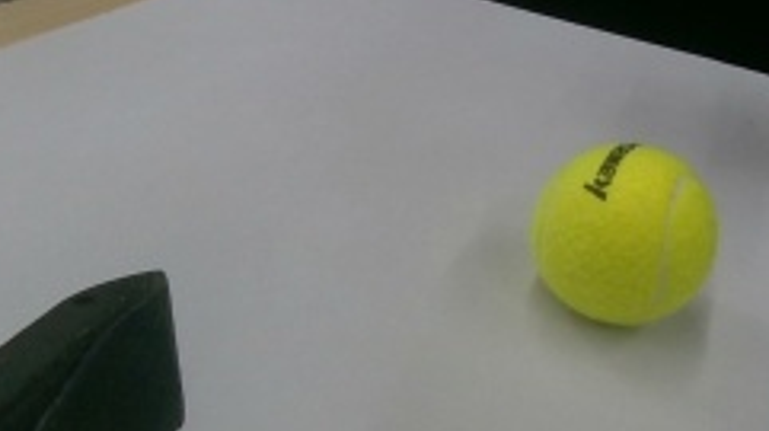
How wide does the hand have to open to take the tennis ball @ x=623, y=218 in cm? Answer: roughly 6.2 cm
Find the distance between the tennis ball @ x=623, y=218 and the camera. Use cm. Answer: roughly 22.6 cm
